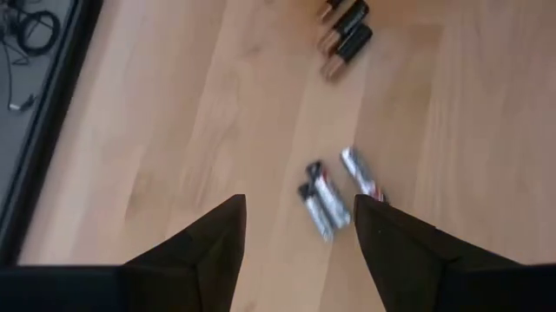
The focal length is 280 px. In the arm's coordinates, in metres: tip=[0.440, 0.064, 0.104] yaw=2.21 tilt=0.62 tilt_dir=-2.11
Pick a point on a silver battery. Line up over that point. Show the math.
Silver battery: at (354, 163)
Where the gripper would land: (330, 213)
Offset right in the image ≈ 0.018 m
Offset up in the image ≈ 0.036 m
Image right, in the arm's axes = (cos(yaw), sin(yaw)) = (cos(2.21), sin(2.21)) = (-0.597, 0.803)
Image up, in the arm's axes = (-sin(yaw), cos(yaw)) = (-0.803, -0.597)
Move = offset right × image right + offset up × image up = 0.018 × (-0.597, 0.803) + 0.036 × (-0.803, -0.597) = (-0.040, -0.007) m
Goal = tip + move = (0.440, 0.064) + (-0.040, -0.007) = (0.400, 0.057) m
Distance to move = √((-0.040)² + (-0.007)²) = 0.041 m
Already lined up (within 0.02 m)? 0.041 ≥ 0.02, so no
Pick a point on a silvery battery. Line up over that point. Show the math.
Silvery battery: at (325, 187)
Where the gripper would land: (330, 213)
Offset right in the image ≈ -0.002 m
Offset up in the image ≈ 0.019 m
Image right, in the arm's axes = (cos(yaw), sin(yaw)) = (cos(2.21), sin(2.21)) = (-0.597, 0.803)
Image up, in the arm's axes = (-sin(yaw), cos(yaw)) = (-0.803, -0.597)
Move = offset right × image right + offset up × image up = -0.002 × (-0.597, 0.803) + 0.019 × (-0.803, -0.597) = (-0.014, -0.013) m
Goal = tip + move = (0.440, 0.064) + (-0.014, -0.013) = (0.426, 0.051) m
Distance to move = √((-0.014)² + (-0.013)²) = 0.019 m
Already lined up (within 0.02 m)? 0.019 < 0.02, so yes
